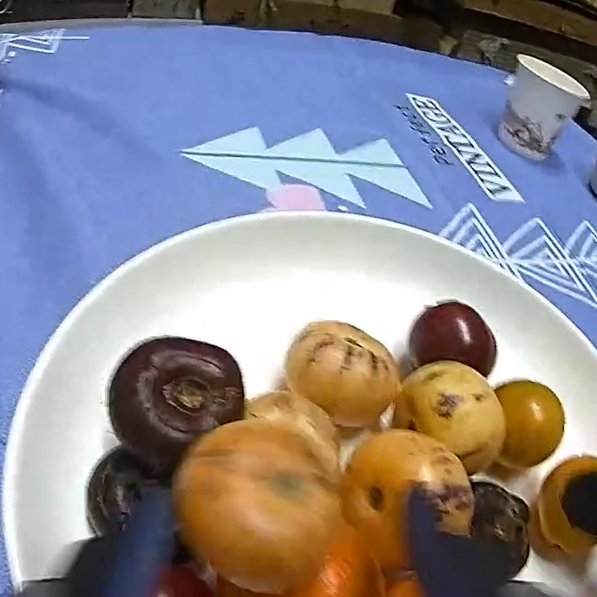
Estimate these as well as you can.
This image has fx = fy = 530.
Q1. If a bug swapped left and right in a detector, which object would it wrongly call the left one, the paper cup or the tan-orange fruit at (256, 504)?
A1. The paper cup

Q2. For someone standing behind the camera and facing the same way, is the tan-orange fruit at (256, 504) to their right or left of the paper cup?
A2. Left

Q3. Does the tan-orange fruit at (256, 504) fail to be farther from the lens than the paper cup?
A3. Yes

